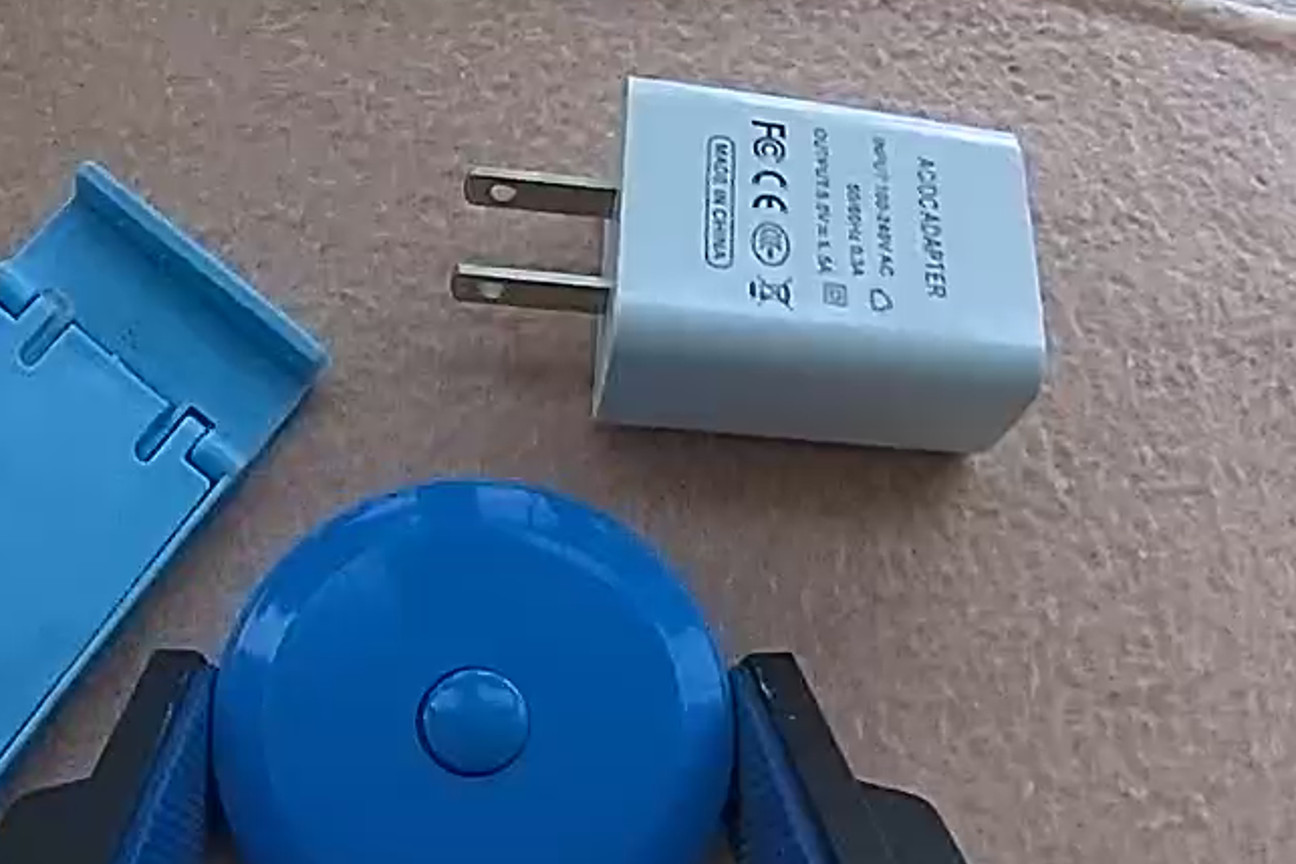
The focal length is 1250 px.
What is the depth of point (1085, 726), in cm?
12.4
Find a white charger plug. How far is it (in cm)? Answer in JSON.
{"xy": [825, 276], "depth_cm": 12.3}
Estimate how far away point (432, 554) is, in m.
0.115
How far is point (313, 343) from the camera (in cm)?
13.5
